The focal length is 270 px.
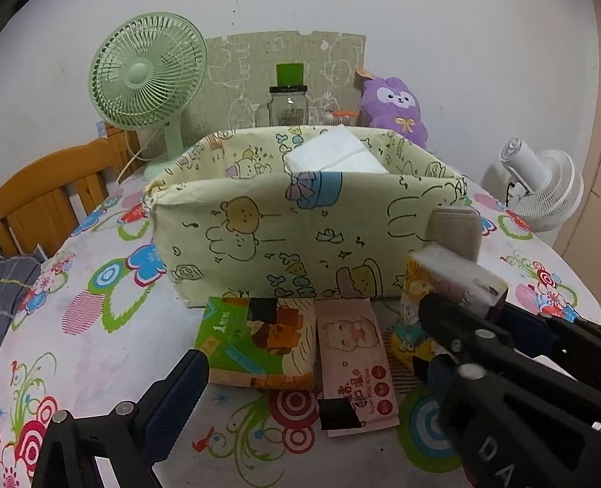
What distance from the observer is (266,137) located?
257mm

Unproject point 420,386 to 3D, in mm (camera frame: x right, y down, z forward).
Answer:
(72, 84, 133)

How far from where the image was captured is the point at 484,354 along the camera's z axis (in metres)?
0.06

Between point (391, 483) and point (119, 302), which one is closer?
point (391, 483)

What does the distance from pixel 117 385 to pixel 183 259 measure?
0.10 metres

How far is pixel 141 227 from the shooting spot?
0.30 m

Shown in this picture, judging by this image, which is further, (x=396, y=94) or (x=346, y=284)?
(x=396, y=94)

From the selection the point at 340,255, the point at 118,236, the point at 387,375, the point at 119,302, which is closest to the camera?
the point at 387,375

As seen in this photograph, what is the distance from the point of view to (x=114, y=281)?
0.22m

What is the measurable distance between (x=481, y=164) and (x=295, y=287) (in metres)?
0.82

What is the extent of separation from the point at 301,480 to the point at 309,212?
140 mm

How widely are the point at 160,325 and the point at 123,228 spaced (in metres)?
0.20

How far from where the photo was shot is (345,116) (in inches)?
20.01

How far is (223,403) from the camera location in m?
0.13

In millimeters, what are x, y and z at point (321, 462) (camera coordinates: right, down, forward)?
(9, 108, 100)

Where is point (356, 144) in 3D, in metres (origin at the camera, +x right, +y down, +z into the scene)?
(0.048, -0.089, 0.223)

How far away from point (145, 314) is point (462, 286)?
0.22 metres

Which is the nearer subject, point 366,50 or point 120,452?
point 120,452

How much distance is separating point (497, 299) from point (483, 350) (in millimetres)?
48

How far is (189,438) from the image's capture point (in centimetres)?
10.9

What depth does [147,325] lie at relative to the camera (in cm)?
17.7

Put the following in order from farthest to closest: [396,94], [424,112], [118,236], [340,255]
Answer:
[424,112], [396,94], [118,236], [340,255]

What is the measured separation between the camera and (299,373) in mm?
127
